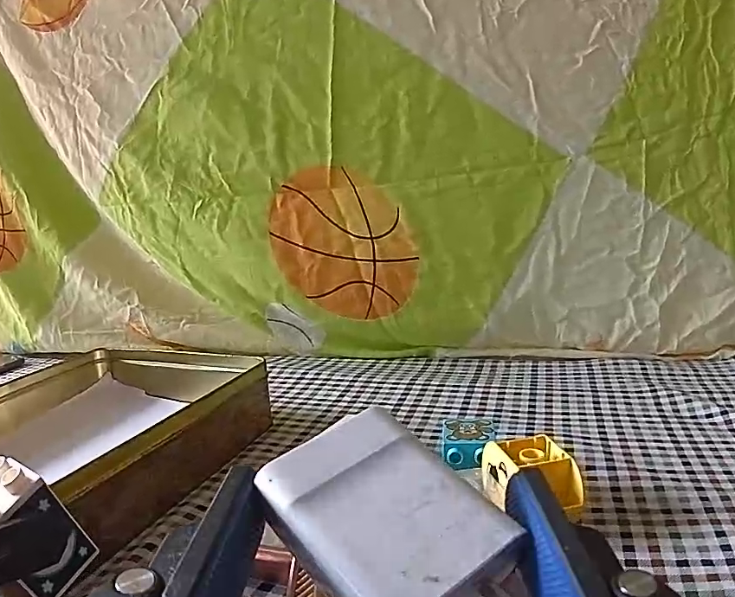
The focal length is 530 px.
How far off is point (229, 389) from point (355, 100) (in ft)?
1.042

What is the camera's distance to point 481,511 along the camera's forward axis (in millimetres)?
97

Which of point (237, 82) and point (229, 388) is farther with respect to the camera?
point (237, 82)

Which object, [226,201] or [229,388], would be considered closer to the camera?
[229,388]

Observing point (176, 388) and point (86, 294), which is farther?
point (86, 294)

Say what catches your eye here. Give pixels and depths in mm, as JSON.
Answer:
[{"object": "grey-white plug adapter", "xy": [390, 536], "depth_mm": 93}]

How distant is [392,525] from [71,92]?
0.679 metres

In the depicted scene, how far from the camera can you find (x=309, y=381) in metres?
0.513

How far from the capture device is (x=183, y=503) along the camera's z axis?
0.940ft

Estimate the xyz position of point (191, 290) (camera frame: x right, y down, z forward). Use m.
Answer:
(-0.207, -0.012, 0.605)

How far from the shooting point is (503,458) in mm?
249

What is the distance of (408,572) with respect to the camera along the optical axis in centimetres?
8.6

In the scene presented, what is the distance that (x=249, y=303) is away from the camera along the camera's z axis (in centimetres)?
58.7

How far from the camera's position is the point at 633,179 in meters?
0.475

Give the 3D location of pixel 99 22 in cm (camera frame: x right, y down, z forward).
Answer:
(-33.6, -35.4, 54.5)

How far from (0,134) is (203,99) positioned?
1.135 ft

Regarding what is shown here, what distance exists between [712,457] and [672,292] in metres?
0.233

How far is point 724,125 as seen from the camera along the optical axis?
0.445 metres
